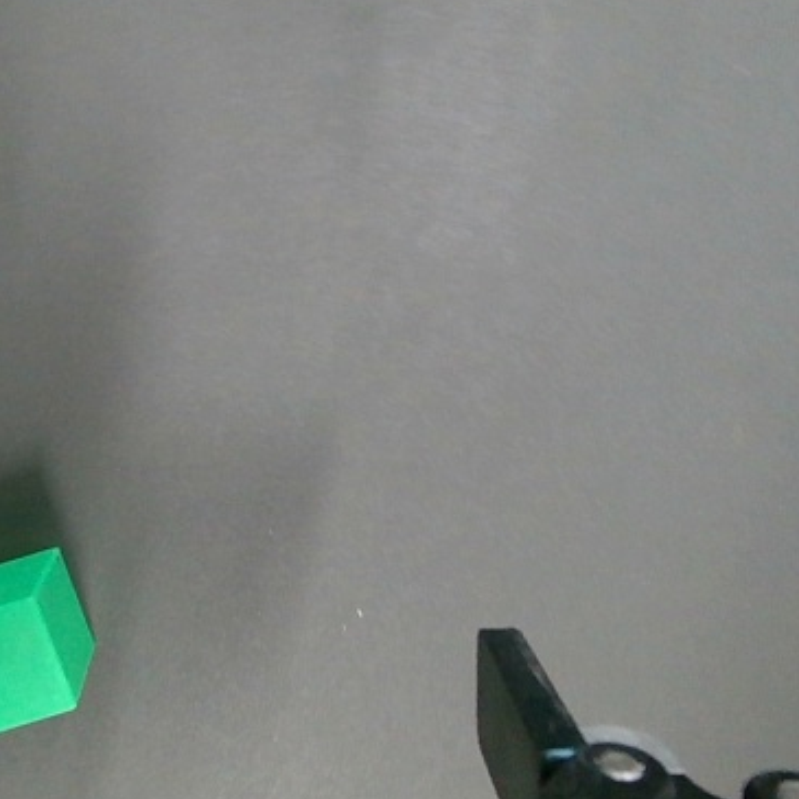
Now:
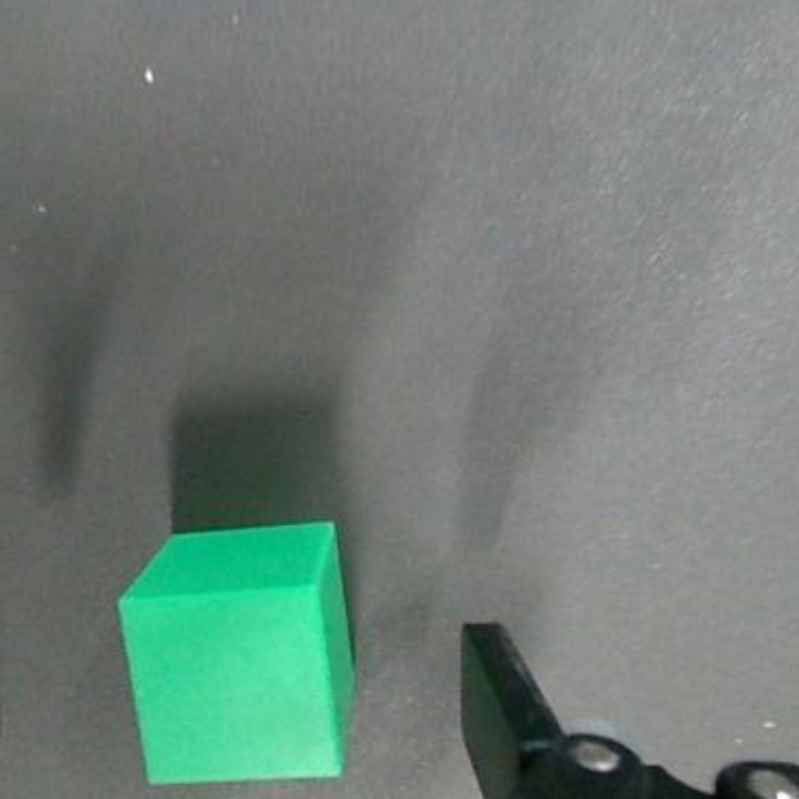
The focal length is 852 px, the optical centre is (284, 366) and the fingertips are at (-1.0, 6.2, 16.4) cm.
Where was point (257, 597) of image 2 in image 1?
[11, 607]
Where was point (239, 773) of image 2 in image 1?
[12, 724]
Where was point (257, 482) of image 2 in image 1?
[1, 531]
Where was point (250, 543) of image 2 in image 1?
[4, 573]
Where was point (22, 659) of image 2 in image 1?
out of view
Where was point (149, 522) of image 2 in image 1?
out of view
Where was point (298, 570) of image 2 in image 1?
[35, 583]
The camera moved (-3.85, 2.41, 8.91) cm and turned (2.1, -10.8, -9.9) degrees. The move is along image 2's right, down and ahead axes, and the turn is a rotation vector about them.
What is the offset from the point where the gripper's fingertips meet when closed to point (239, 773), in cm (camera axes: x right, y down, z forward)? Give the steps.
In image 1: (12, 724)
Lens distortion: small
Corrected for the turn = (12, 724) rotated by (-2.1, 10.8, 9.9) degrees = (120, 706)
Shift in x = 120 - 239 = -119 px
Pixels from centre = 120 - 284 = -164 px
Depth = (focal length * move right - pixels from centre * move ahead) / shift = (852 * (-3.85) - (-164) * 8.91) / (-119) = (-3280.2 - (-1461.24)) / (-119) = -1818.96 / (-119) = 15.3 cm
Right of the camera = (x - centre x) * depth / focal length = (239 - 284) * 15.3 / 852 = -0.8 cm
Down from the camera = (y - centre y) * depth / focal length = (773 - 366) * 15.3 / 852 = 7.3 cm
From the fingertips = (right, down, depth) - fingertips = (-0.8, 7.3, 15.3) - (-1.0, 6.2, 16.4) = (0.2, 1.1, -1.1) cm
Would the fingertips close on that exact spot? maybe
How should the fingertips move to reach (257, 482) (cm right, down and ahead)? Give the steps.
In image 1: (1, 531)
Lens distortion: small
Corrected for the turn = (1, 531) rotated by (-2.1, 10.8, 9.9) degrees = (143, 519)
Shift in x = 143 - 257 = -114 px
Pixels from centre = 143 - 284 = -141 px
Depth = (focal length * move right - pixels from centre * move ahead) / shift = (852 * (-3.85) - (-141) * 8.91) / (-114) = (-3280.2 - (-1256.31)) / (-114) = -2023.89 / (-114) = 17.8 cm
Right of the camera = (x - centre x) * depth / focal length = (257 - 284) * 17.8 / 852 = -0.6 cm
Down from the camera = (y - centre y) * depth / focal length = (482 - 366) * 17.8 / 852 = 2.4 cm
From the fingertips = (right, down, depth) - fingertips = (-0.6, 2.4, 17.8) - (-1.0, 6.2, 16.4) = (0.4, -3.8, 1.4) cm
Would the fingertips close on that exact spot? no
